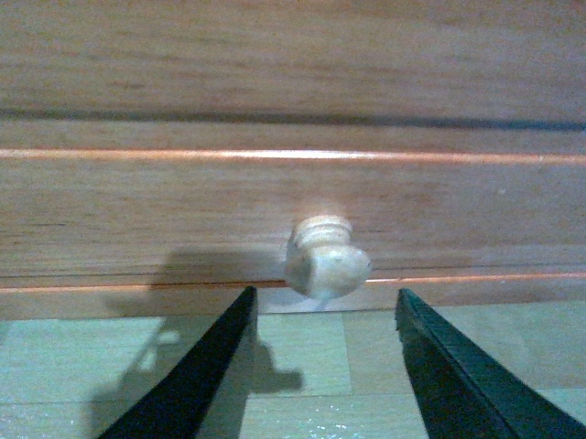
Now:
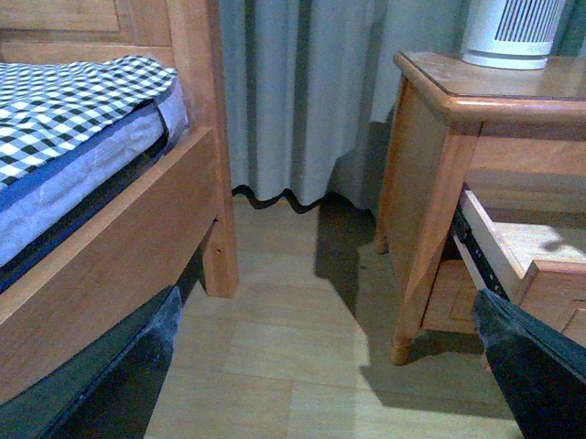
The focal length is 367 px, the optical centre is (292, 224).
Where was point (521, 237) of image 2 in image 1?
out of view
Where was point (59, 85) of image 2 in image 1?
out of view
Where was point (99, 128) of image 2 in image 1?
out of view
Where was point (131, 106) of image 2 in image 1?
out of view
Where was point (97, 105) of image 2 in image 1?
out of view
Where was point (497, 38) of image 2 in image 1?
out of view
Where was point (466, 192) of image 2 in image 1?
out of view
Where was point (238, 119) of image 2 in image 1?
out of view
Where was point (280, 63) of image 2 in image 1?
out of view
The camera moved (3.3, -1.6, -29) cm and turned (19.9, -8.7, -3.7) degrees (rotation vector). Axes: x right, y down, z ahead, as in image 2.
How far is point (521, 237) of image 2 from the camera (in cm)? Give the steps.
In image 1: out of view, so can't triangulate
Depth by eye ≈ 47.9 cm
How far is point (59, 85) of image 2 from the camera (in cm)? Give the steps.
In image 1: out of view, so can't triangulate
Depth by eye ≈ 41.9 cm
